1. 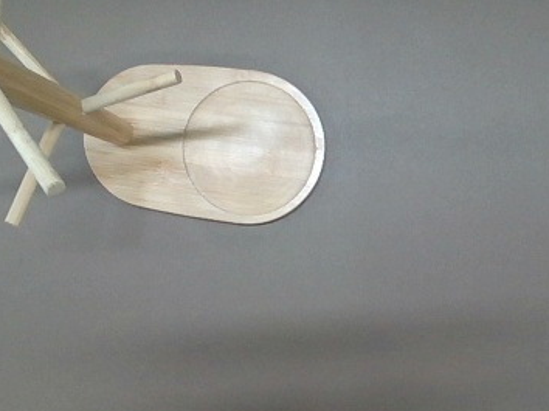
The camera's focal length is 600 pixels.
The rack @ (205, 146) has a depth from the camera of 550mm.
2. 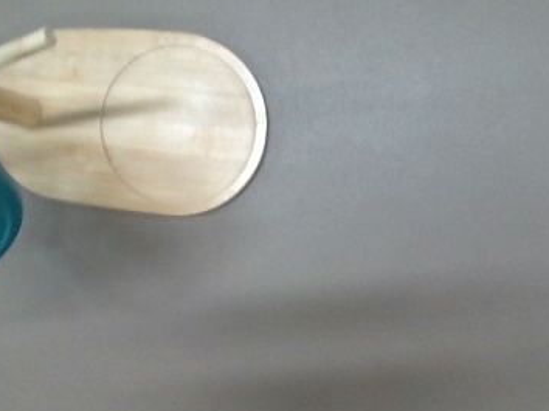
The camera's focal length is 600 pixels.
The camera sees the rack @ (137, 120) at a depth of 466mm.
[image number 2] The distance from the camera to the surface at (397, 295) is 459mm.
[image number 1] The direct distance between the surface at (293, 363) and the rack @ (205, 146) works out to 215mm.
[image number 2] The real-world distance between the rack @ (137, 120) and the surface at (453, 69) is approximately 240mm.
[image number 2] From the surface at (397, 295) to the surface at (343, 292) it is 42mm.
